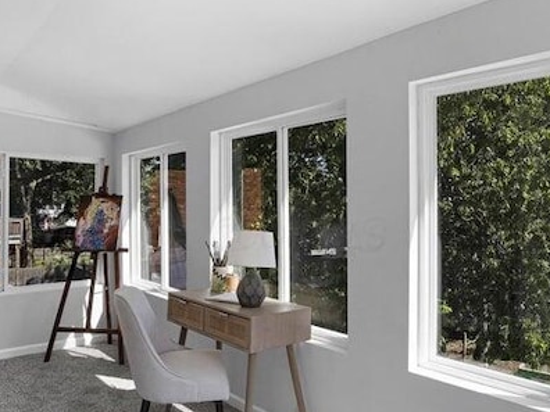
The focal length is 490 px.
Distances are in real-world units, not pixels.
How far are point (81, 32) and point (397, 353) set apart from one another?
2.62 meters

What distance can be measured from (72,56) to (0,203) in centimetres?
213

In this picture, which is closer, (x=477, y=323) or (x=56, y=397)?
(x=477, y=323)

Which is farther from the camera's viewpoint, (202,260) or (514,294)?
(202,260)

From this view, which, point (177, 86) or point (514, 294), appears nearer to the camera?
point (514, 294)

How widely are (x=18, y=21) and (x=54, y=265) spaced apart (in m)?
2.85

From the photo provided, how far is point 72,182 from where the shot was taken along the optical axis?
535 centimetres

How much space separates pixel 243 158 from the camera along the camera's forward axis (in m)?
3.72

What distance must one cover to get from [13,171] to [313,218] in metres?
3.38

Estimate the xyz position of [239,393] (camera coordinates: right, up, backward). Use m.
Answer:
(-0.25, -1.35, -3.47)

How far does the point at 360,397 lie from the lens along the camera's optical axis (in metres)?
2.57

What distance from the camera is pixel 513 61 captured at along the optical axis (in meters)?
2.02

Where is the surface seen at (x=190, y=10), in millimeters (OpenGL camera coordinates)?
(-428, 1003, -2606)

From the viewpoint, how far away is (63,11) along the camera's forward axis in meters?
2.88

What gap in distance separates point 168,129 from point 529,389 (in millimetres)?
3505

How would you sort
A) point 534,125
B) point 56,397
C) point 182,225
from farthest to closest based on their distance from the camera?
point 182,225 → point 56,397 → point 534,125

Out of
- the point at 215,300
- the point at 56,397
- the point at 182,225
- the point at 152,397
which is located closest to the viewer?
the point at 152,397

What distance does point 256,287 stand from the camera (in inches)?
111

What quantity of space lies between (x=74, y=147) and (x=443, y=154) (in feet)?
13.6

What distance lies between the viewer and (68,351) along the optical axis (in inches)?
196

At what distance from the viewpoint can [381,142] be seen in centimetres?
252

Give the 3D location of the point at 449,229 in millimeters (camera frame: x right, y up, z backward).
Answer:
(860, -117, -2374)

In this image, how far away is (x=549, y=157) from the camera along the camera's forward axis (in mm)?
2032
